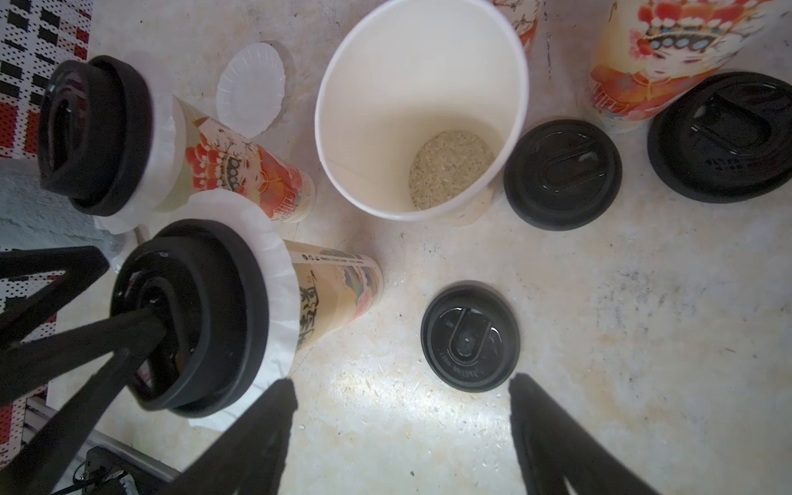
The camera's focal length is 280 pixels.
The vertical direction in the picture that takes the round black plastic lid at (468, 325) to the cup is up.
the cup is the destination; in depth from the camera, the round black plastic lid goes closer
